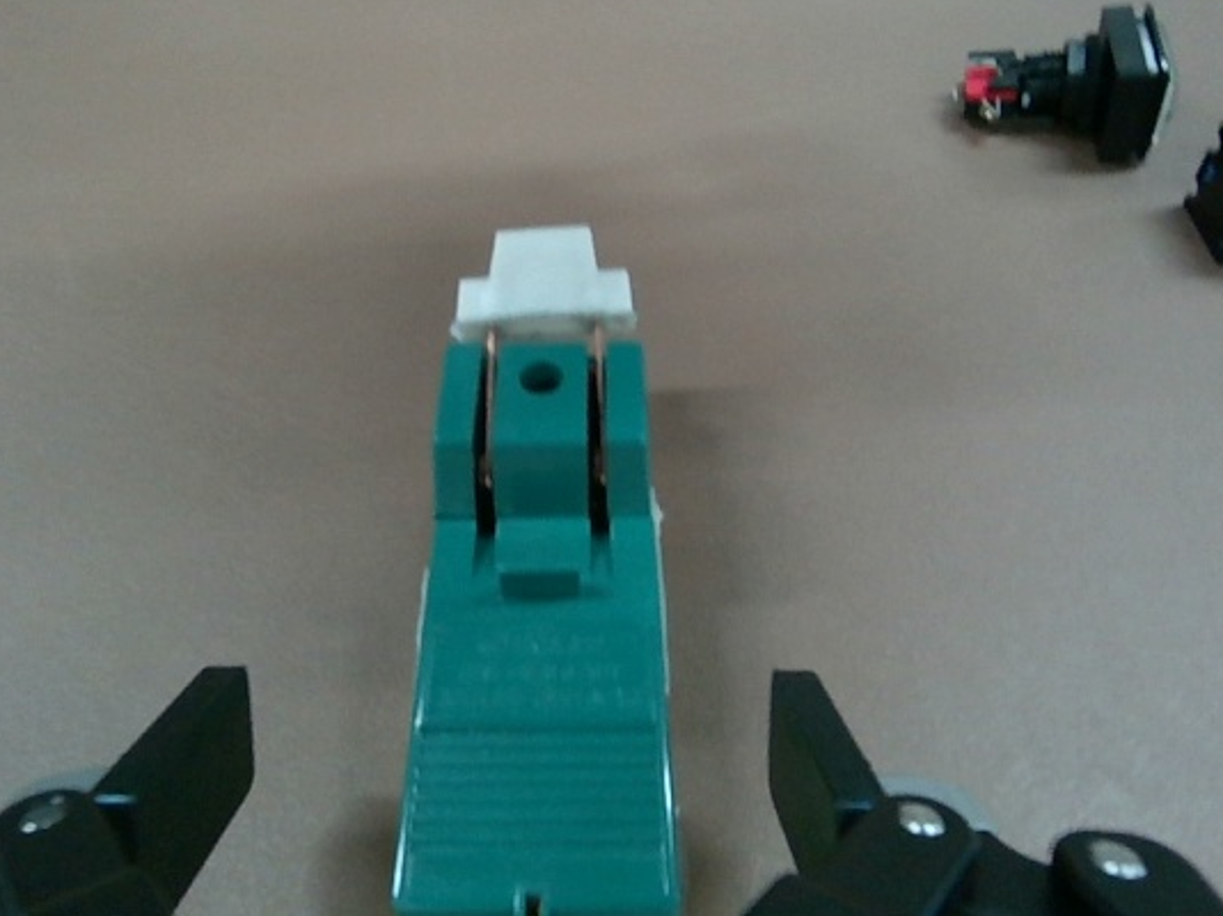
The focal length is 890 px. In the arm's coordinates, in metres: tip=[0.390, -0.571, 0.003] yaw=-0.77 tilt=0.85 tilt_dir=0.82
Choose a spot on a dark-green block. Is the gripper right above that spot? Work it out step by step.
Dark-green block: pixel (539, 697)
Spot straight below the gripper: (510, 721)
Error right in the image ≈ 0.007 m
Error up in the image ≈ -0.004 m
Image right, in the arm's axes = (cos(yaw), sin(yaw)) = (cos(-0.77), sin(-0.77)) = (0.718, -0.696)
Image up, in the arm's axes = (-sin(yaw), cos(yaw)) = (0.696, 0.718)
Move = error right × image right + error up × image up = 0.007 × (0.718, -0.696) + (-0.004) × (0.696, 0.718) = (0.002, -0.008) m
New position = tip + move = (0.390, -0.571) + (0.002, -0.008) = (0.392, -0.579) m
Distance to move = √(0.002² + (-0.008)²) = 0.008 m
Lined up (within 0.02 m)? 0.008 < 0.02, so yes
